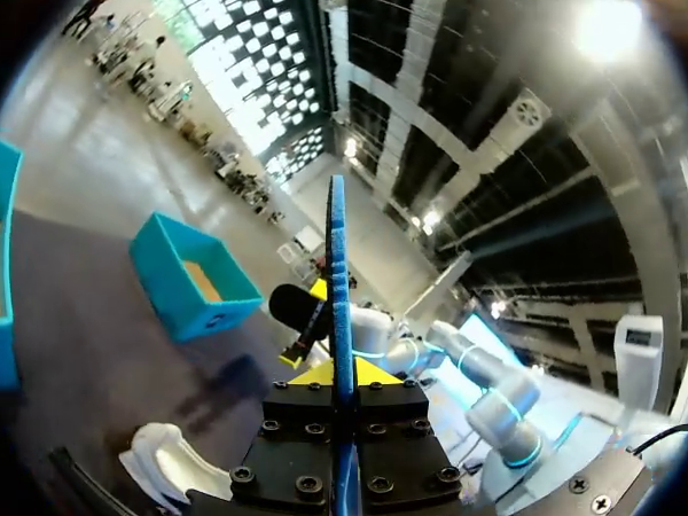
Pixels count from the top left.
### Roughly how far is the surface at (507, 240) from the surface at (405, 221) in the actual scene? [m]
3.55 m

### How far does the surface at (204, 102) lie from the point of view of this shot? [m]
5.14 m

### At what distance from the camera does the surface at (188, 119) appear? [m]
5.31 m

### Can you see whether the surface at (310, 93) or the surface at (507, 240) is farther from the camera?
the surface at (310, 93)

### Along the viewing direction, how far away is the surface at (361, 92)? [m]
5.43 m

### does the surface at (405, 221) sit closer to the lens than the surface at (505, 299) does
no

